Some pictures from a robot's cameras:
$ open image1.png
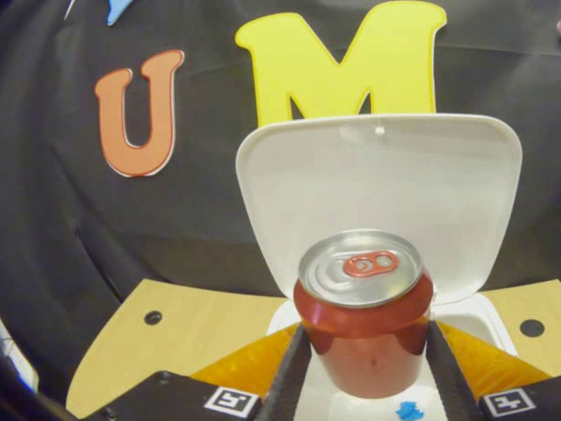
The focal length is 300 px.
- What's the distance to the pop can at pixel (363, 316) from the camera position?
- Around 0.098 m
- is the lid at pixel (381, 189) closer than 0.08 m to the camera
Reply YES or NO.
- NO
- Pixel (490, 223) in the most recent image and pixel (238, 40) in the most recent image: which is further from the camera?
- Pixel (238, 40) in the most recent image
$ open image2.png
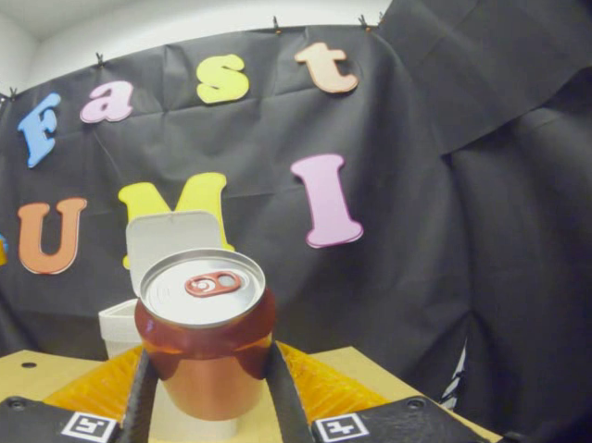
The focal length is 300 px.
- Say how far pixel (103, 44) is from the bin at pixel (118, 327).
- Around 1.954 m
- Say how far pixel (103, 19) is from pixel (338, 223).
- Around 2.213 m
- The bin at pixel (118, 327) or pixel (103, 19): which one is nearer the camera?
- The bin at pixel (118, 327)
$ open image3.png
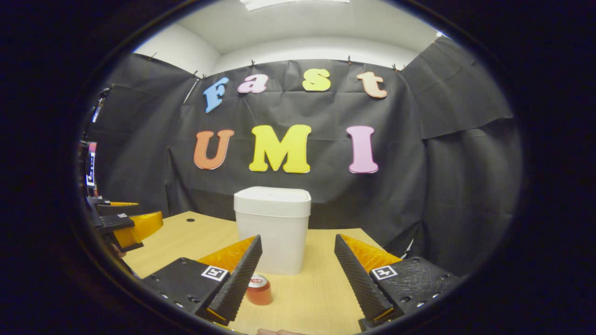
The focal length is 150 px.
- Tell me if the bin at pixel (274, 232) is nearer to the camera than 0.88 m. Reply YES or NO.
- YES
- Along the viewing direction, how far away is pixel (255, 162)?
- Around 0.845 m
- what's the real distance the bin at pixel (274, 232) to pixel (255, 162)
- Around 0.580 m
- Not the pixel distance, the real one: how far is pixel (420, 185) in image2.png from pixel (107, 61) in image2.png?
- Around 1.373 m
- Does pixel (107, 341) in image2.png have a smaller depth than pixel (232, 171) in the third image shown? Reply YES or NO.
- YES
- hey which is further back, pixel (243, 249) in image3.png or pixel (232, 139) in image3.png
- Pixel (232, 139) in image3.png
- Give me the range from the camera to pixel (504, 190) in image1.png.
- Around 0.151 m
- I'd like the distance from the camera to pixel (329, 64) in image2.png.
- Around 0.930 m
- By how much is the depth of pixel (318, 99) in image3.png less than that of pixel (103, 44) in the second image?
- 0.426 m
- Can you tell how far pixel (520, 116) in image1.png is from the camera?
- Around 0.316 m
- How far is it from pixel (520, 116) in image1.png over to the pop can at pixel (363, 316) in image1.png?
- Around 0.454 m
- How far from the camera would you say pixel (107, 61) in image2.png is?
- Around 0.937 m
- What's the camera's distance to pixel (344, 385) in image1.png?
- Around 0.130 m
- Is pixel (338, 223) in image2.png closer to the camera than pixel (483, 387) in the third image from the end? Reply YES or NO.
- NO
